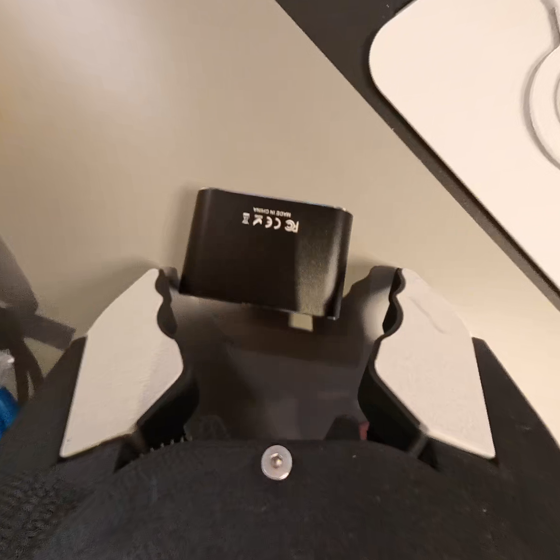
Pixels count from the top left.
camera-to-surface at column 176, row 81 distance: 15.0 cm.
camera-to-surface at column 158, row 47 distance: 15.2 cm.
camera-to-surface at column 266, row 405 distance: 13.3 cm.
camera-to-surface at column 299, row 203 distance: 12.0 cm.
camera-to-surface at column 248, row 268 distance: 11.9 cm.
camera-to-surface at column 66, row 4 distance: 15.5 cm.
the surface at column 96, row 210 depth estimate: 14.4 cm.
